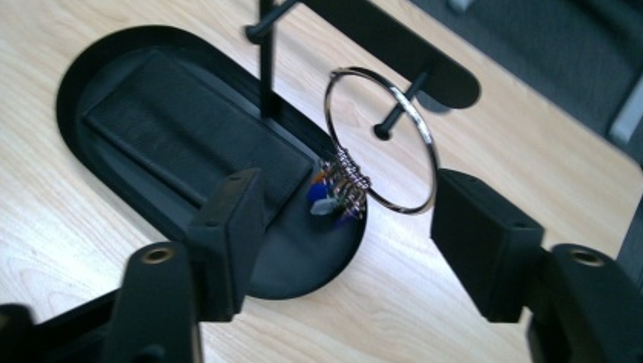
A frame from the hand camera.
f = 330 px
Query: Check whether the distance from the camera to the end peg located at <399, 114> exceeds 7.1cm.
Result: Yes.
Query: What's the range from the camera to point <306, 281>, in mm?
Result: Roughly 294mm.
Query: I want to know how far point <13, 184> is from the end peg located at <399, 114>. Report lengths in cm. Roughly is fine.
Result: Roughly 33cm.
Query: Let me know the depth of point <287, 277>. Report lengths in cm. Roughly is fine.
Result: 29cm or so.
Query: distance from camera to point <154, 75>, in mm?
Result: About 326mm.
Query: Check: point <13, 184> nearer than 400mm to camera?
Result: Yes.
